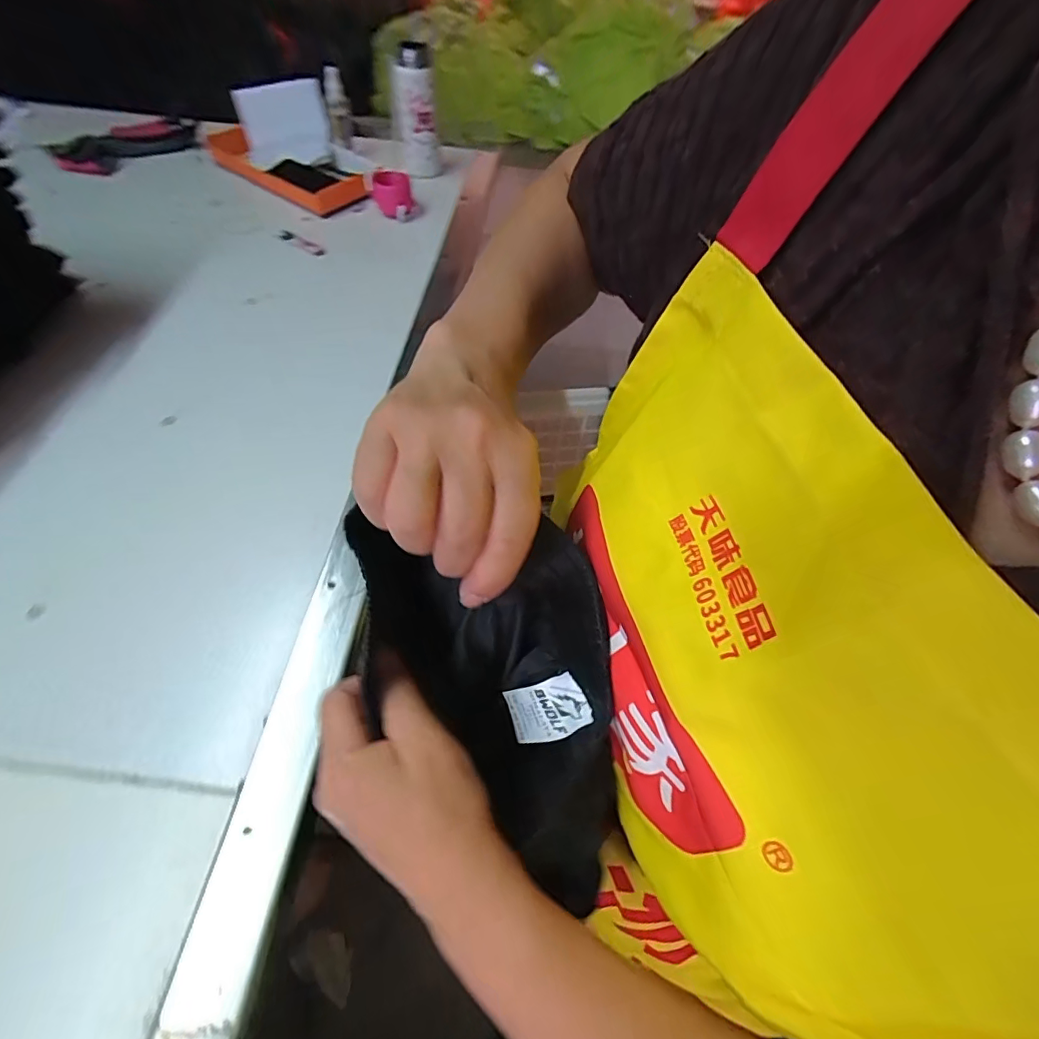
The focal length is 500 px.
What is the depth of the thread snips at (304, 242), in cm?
80.7
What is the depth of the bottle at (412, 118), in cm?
91.5
